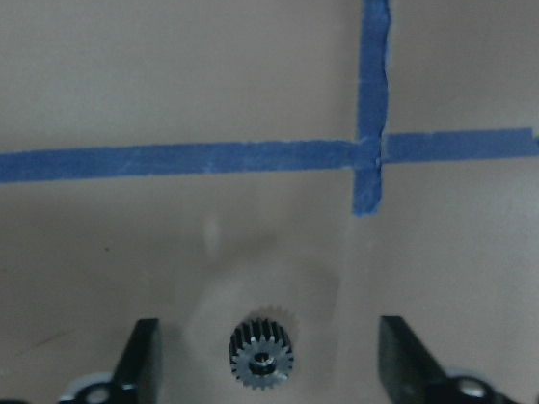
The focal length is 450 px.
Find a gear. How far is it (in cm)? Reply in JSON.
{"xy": [261, 353], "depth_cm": 15.8}
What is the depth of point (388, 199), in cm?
15.1
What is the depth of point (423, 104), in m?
0.143
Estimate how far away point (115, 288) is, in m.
0.153
